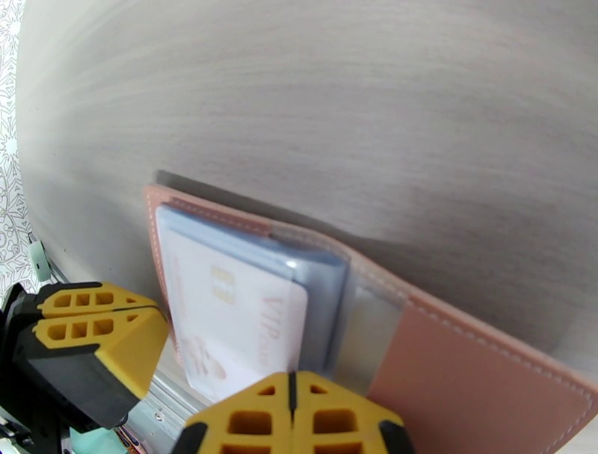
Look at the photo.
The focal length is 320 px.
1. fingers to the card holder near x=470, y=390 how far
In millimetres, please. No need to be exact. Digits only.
51
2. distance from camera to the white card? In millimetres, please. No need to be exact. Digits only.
92
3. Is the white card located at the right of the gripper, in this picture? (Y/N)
N
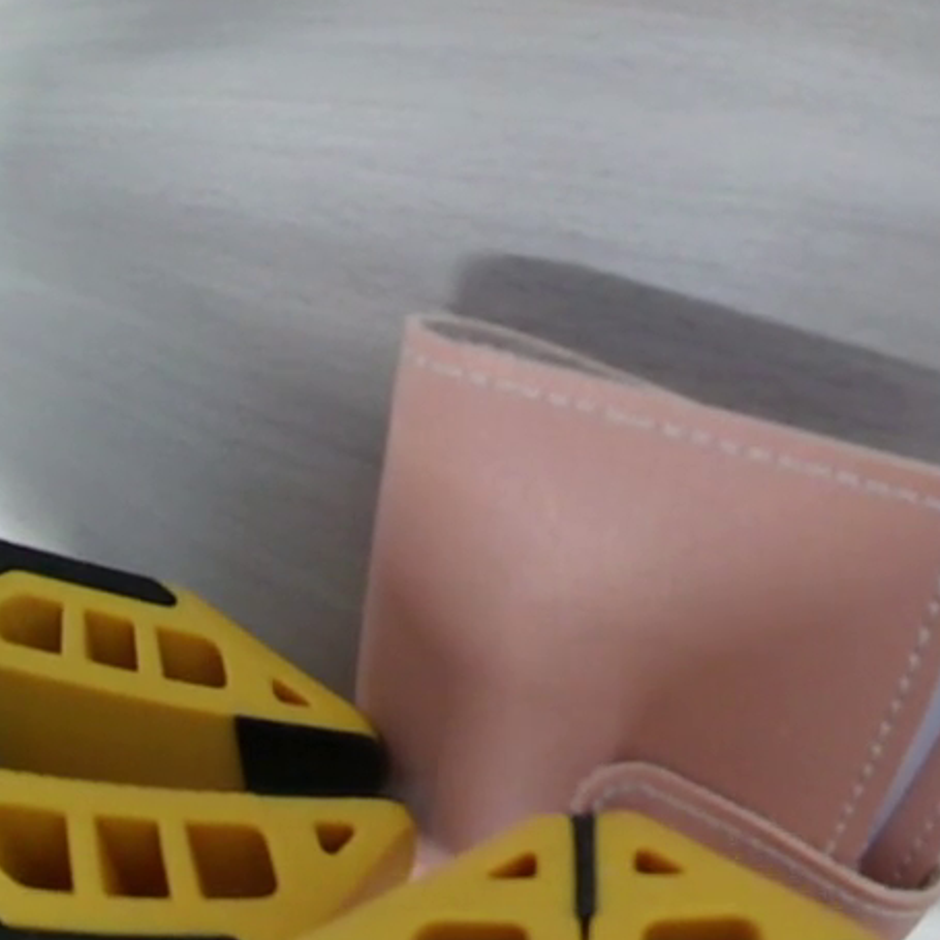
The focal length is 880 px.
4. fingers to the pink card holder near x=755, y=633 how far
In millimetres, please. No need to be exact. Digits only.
31
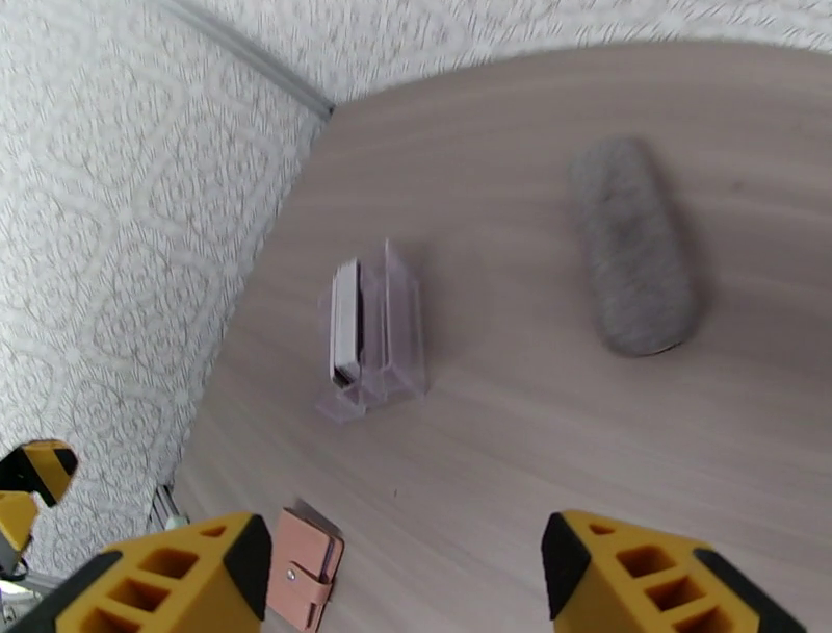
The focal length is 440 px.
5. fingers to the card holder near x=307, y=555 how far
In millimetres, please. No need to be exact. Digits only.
298
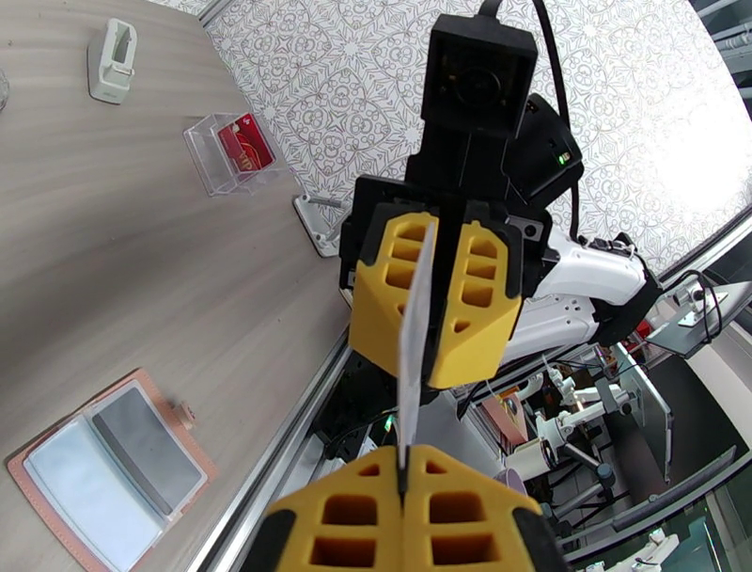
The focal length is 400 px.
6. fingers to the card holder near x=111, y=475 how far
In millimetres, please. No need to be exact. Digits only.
233
